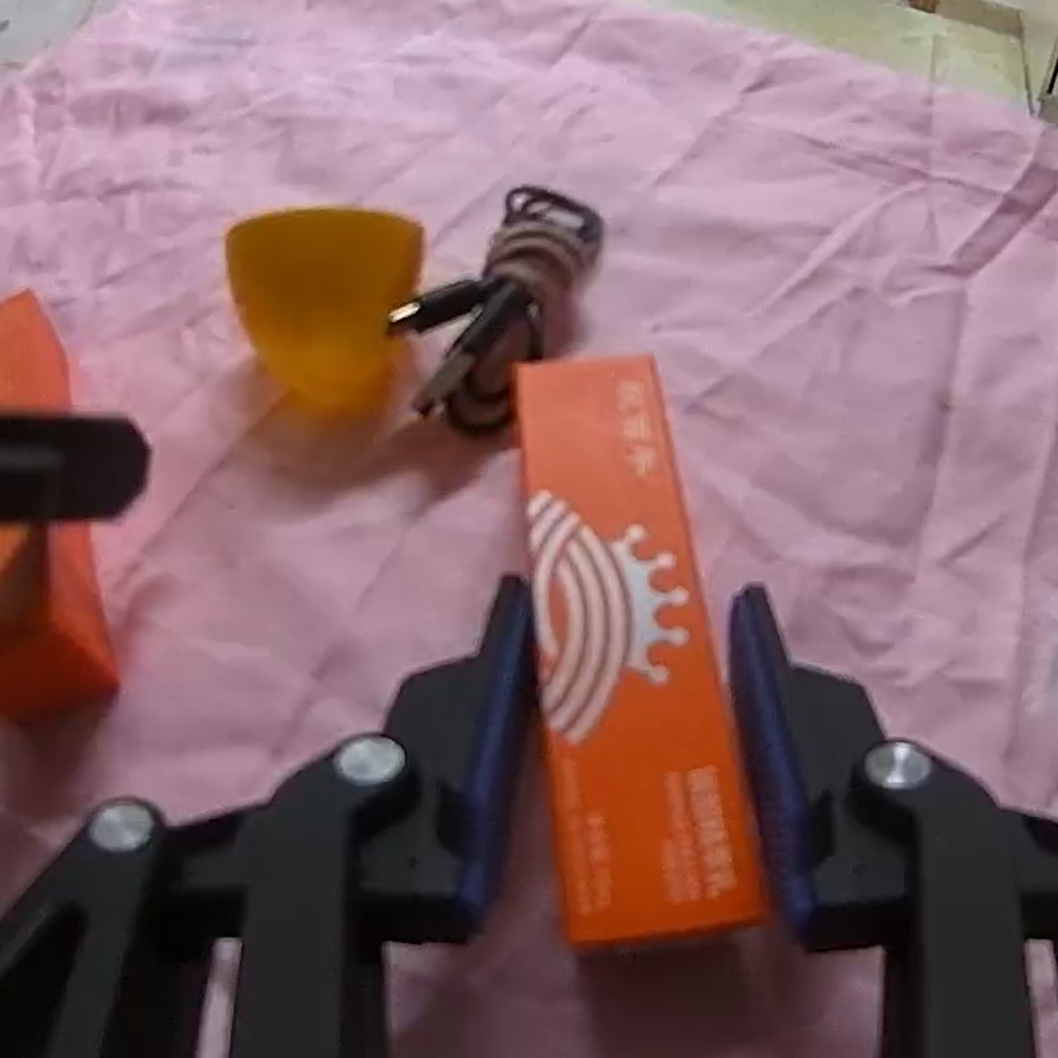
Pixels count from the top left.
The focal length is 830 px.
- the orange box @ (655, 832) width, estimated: 2.2 centimeters
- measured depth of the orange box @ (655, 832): 8.8 centimeters
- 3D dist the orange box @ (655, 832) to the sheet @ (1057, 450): 11.7 centimeters
